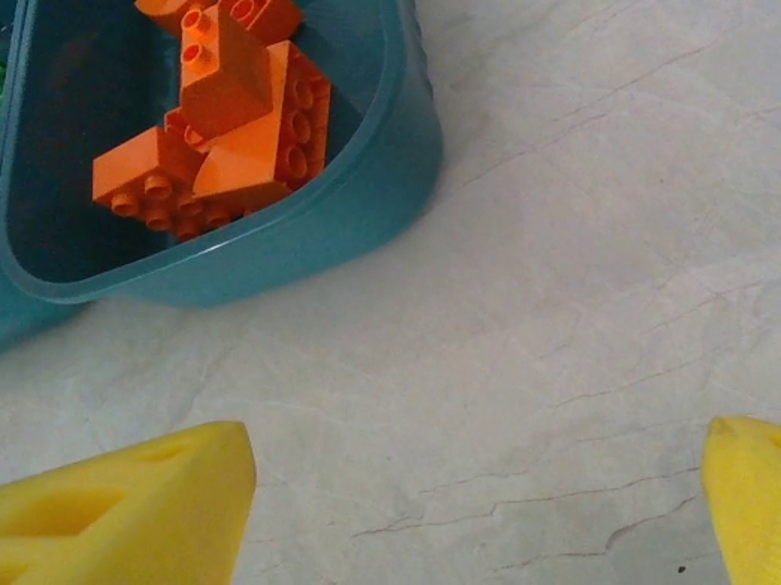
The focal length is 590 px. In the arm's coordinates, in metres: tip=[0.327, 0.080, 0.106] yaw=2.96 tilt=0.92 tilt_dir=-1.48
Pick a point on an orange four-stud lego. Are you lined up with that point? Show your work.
Orange four-stud lego: at (242, 144)
Where the gripper would land if lowered straight down: (581, 466)
Error right in the image ≈ -0.113 m
Error up in the image ≈ 0.115 m
Image right, in the arm's axes = (cos(yaw), sin(yaw)) = (cos(2.96), sin(2.96)) = (-0.984, 0.181)
Image up, in the arm's axes = (-sin(yaw), cos(yaw)) = (-0.181, -0.984)
Move = error right * image right + error up * image up = -0.113 * (-0.984, 0.181) + 0.115 * (-0.181, -0.984) = (0.090, -0.134) m
Target = tip + move = (0.327, 0.080) + (0.090, -0.134) = (0.417, -0.054) m
Distance to move = sqrt(0.090^2 + (-0.134)^2) = 0.161 m
Lined up (within 0.02 m)? 0.161 >= 0.02, so no
